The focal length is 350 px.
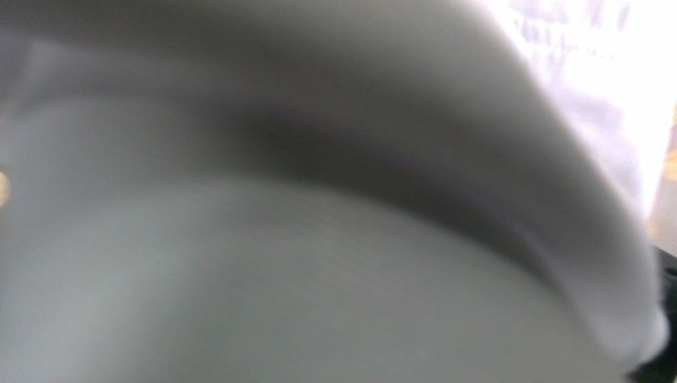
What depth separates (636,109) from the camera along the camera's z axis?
90mm

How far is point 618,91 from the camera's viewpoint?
0.299 feet

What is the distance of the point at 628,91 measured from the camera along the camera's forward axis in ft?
0.297

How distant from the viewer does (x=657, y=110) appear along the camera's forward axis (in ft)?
0.293

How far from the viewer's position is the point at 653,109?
0.294ft

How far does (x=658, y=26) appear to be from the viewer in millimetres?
88
